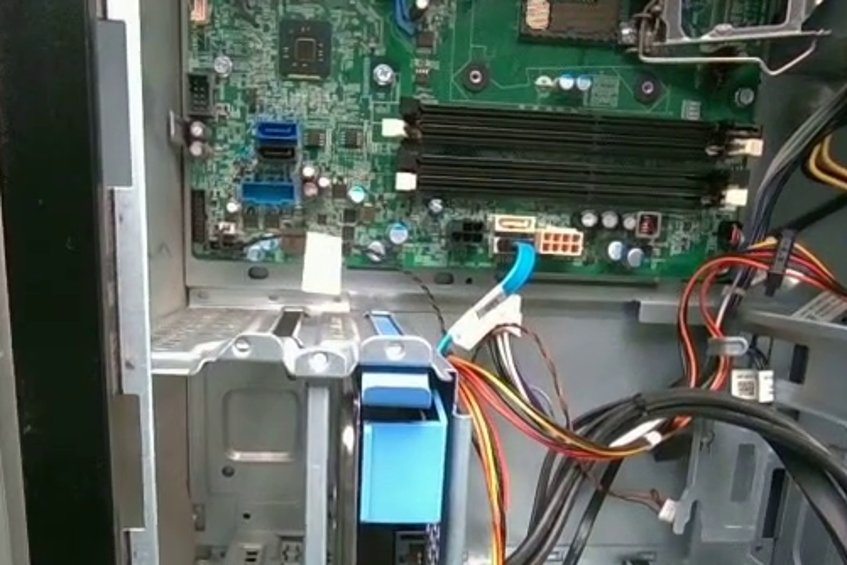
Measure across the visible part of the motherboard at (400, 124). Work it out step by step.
Real span ≈ 24.2 cm
Endpoints: (188, 124), (751, 124)
Apparent span = 751 − 188 = 563 px
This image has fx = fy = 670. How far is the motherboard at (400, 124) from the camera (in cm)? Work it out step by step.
Depth = focal length × real span / apparent span = 670 × 24.2 / 563 = 28.8 cm
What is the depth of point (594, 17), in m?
0.28
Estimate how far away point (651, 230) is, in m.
0.29
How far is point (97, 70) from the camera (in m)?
0.13
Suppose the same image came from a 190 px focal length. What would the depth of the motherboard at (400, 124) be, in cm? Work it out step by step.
Depth = focal length × real span / apparent span = 190 × 24.2 / 563 = 8.2 cm
